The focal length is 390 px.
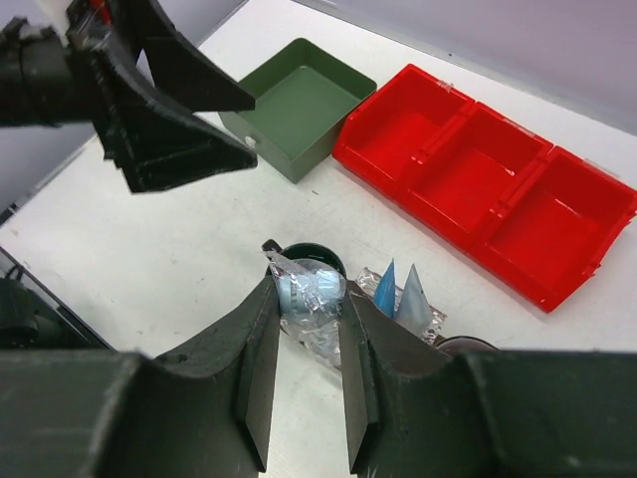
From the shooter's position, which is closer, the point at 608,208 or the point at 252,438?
the point at 252,438

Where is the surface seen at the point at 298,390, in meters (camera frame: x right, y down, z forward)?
(-0.023, 0.188, 0.480)

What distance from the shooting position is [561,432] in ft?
0.097

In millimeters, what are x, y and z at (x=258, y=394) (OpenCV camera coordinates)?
(-13, 35, 87)

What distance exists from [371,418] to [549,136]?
0.676 m

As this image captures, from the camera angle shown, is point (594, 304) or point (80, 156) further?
point (80, 156)

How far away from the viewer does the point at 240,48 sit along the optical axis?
0.756 metres

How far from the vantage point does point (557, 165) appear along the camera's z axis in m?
0.514

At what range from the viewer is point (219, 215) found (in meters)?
0.597

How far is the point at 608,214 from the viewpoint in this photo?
19.90 inches

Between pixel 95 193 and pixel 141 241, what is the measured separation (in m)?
0.134

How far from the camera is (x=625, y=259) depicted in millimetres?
515

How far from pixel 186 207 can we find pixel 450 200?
0.399 meters

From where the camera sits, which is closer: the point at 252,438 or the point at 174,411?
the point at 174,411

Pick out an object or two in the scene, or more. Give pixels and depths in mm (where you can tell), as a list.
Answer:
- plastic-wrapped pale blue toothpaste tube (309, 285): 131 mm
- green mug (323, 257)
- grey tube (414, 295): 332 mm

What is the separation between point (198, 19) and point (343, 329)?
2.879 feet

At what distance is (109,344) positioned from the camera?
0.526 metres

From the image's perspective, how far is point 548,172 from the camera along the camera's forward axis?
53.2 cm
